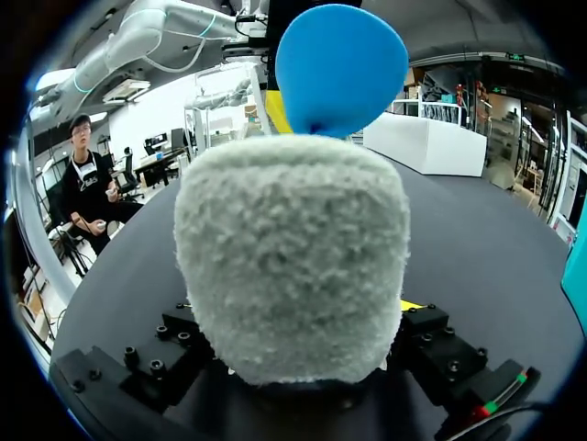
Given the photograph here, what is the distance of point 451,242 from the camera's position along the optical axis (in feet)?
0.604

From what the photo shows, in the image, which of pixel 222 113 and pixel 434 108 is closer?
pixel 434 108

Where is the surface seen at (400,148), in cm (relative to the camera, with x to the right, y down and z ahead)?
(26.7, -22.2, 47.2)

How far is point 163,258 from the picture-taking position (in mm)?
181

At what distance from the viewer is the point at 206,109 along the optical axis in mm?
1444

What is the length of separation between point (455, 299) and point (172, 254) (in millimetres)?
296

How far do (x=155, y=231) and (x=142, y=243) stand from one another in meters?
0.034

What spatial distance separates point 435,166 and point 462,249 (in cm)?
31.8

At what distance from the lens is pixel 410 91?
3284 mm

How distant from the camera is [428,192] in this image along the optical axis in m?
0.311

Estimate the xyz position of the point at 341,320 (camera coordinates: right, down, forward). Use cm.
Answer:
(0.9, 2.4, 4.4)

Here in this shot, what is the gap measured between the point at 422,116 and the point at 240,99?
351.2cm

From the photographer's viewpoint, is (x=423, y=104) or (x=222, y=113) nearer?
(x=423, y=104)

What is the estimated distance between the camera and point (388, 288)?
47 millimetres

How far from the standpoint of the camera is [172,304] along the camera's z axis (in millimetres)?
129

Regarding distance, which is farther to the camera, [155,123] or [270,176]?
[155,123]

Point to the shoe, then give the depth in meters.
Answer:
[289,266], 0.040 meters

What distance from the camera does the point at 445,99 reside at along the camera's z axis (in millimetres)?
2127
